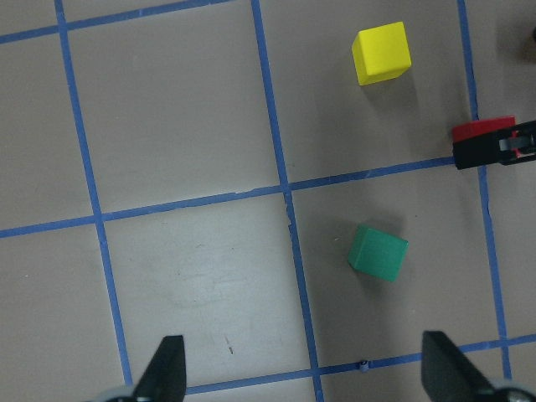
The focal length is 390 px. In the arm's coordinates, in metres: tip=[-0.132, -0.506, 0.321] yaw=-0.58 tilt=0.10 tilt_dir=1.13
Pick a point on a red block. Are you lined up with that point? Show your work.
Red block: at (477, 127)
Spot straight below the gripper: (286, 244)
Offset right in the picture ~ 0.211 m
Offset up in the picture ~ 0.131 m
Picture right, in the arm's axes = (cos(yaw), sin(yaw)) = (cos(-0.58), sin(-0.58)) = (0.836, -0.548)
Picture up, in the arm's axes = (-sin(yaw), cos(yaw)) = (0.548, 0.836)
Move = offset right * picture right + offset up * picture up = 0.211 * (0.836, -0.548) + 0.131 * (0.548, 0.836) = (0.248, -0.006) m
New position = tip + move = (-0.132, -0.506) + (0.248, -0.006) = (0.116, -0.512) m
Distance to move = sqrt(0.248**2 + (-0.006)**2) = 0.248 m
Lined up (within 0.02 m)? 0.248 >= 0.02, so no
